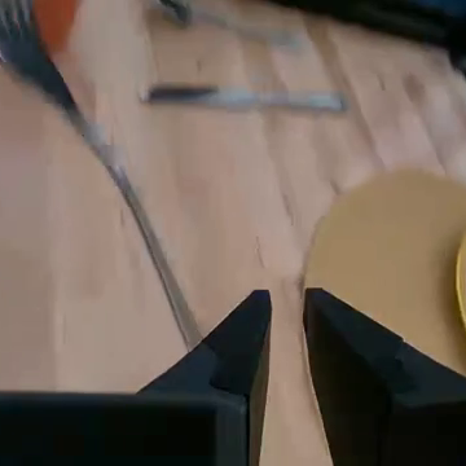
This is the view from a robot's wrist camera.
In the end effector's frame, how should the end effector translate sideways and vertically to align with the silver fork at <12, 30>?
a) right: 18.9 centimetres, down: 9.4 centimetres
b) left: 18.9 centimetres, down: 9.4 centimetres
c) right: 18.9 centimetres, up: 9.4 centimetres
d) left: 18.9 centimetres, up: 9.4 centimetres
d

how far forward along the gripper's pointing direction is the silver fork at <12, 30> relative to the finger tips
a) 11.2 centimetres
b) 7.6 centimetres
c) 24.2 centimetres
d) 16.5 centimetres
c

